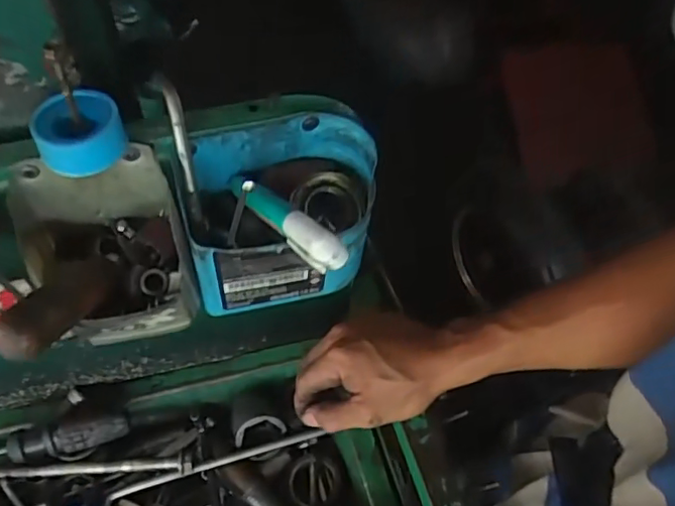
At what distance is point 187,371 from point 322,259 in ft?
1.077

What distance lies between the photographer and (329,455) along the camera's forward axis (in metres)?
0.556

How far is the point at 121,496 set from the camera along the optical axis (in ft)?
1.624

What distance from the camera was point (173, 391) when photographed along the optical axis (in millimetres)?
550

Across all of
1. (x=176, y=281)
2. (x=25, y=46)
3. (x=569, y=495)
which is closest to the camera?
(x=25, y=46)

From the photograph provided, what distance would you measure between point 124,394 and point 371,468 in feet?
0.798

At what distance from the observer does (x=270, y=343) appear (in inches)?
22.35

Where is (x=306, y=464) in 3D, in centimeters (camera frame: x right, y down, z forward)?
(-3.0, 20.2, 54.2)

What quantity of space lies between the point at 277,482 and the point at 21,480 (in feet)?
0.770

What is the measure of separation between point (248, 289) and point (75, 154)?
12.7 centimetres

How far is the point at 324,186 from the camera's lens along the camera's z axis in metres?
0.345

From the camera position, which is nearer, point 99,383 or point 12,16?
point 12,16

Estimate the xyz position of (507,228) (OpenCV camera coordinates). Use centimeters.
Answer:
(45.6, -6.3, 164.1)

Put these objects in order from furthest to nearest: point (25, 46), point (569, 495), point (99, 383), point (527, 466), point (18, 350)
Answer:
point (99, 383)
point (527, 466)
point (569, 495)
point (25, 46)
point (18, 350)

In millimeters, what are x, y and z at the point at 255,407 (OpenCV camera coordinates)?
(-85, 161, 586)

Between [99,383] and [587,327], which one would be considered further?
[99,383]

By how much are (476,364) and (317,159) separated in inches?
8.13

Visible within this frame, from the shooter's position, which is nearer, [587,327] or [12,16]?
[12,16]

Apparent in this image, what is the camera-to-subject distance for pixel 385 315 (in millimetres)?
508

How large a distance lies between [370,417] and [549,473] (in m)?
0.142

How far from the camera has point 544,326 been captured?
1.445 feet

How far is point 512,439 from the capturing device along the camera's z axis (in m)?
0.564

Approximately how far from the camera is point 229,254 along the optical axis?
310mm
